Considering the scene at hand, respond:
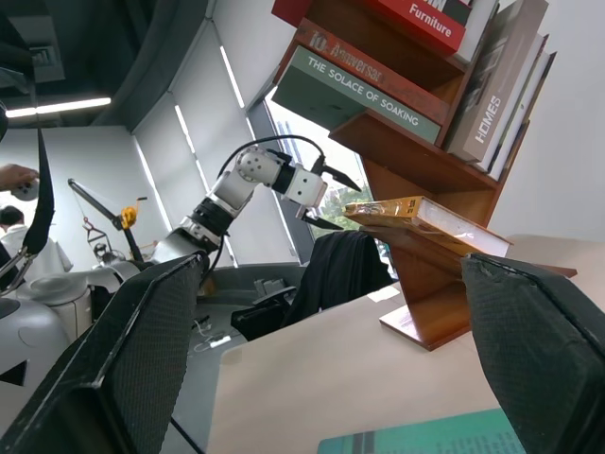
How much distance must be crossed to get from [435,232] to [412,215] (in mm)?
33

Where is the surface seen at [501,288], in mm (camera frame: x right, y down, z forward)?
(45, 13, 81)

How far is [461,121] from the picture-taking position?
0.52m

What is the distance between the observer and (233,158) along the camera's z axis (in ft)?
1.83

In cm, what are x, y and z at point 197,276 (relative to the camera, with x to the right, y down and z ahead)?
(-2.7, 1.3, 10.1)

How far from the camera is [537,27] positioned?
0.51m

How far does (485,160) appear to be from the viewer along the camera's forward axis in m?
0.53

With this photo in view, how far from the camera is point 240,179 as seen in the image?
548mm

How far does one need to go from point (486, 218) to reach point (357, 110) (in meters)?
0.25

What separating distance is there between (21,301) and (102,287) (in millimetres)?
94

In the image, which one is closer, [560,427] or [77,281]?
[560,427]

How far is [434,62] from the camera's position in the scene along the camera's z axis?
0.55 m

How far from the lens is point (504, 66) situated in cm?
50.0

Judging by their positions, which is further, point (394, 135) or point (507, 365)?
point (394, 135)

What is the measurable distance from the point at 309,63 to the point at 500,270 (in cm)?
44.5

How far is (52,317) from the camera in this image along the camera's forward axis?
0.32m

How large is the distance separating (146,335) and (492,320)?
74 millimetres

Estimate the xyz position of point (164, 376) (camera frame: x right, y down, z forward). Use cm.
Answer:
(-2.6, 3.0, 7.4)

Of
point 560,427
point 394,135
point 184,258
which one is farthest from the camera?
point 394,135

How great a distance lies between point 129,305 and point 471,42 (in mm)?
593

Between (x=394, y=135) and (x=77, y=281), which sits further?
(x=394, y=135)

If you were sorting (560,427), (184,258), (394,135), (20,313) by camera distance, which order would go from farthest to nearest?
(394,135)
(20,313)
(184,258)
(560,427)

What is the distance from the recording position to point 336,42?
48.1 centimetres
